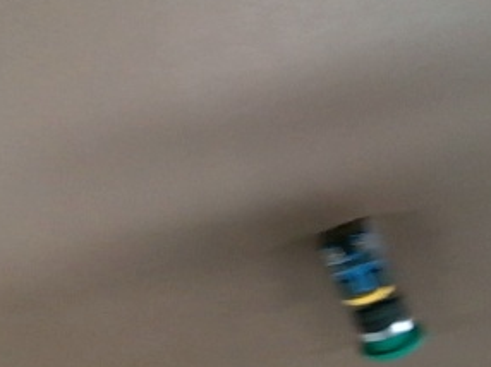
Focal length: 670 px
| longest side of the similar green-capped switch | 83 millimetres. |
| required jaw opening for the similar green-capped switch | 30 millimetres. |
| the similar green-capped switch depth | 375 millimetres. |
